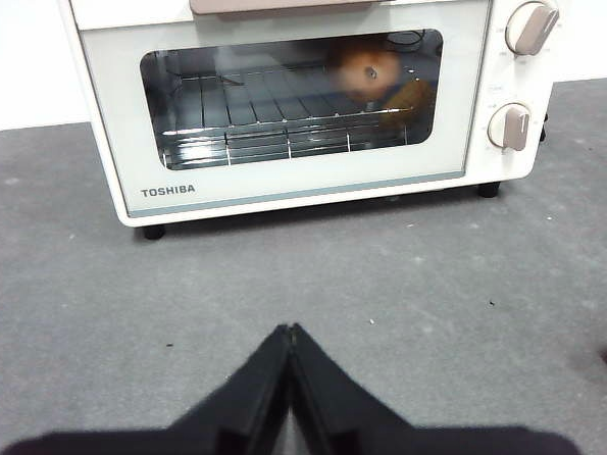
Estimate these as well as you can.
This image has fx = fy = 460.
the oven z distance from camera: 355 mm
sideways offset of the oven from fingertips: right: 43 mm
